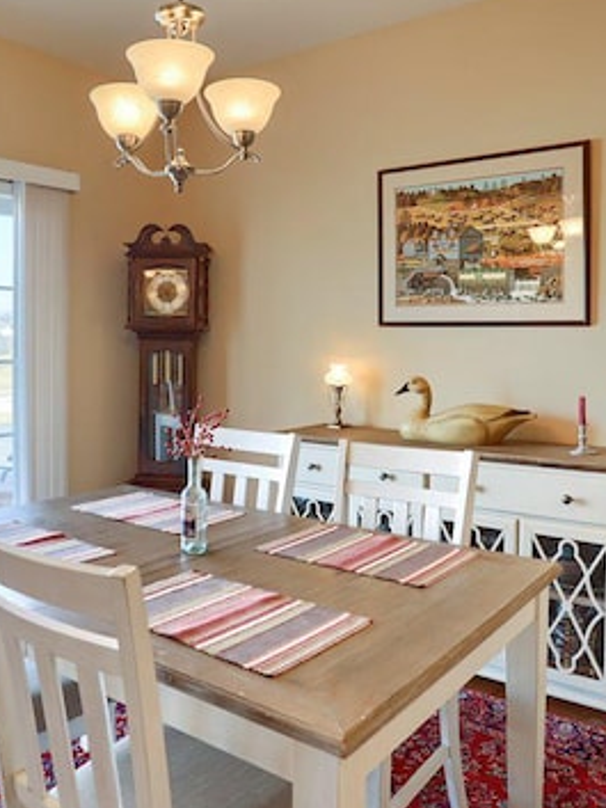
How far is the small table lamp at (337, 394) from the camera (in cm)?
331.2
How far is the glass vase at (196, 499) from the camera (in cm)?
171.9
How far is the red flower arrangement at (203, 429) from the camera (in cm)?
176.3
